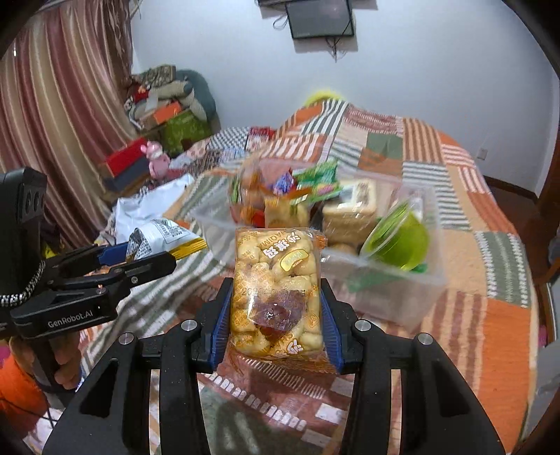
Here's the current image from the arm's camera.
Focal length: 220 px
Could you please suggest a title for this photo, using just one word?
Snacks
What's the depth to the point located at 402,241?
0.130 meters
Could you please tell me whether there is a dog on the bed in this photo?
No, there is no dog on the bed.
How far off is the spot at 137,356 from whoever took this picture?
0.058 meters
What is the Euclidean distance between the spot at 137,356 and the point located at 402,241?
0.161 meters
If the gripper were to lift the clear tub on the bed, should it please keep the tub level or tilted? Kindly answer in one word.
Level
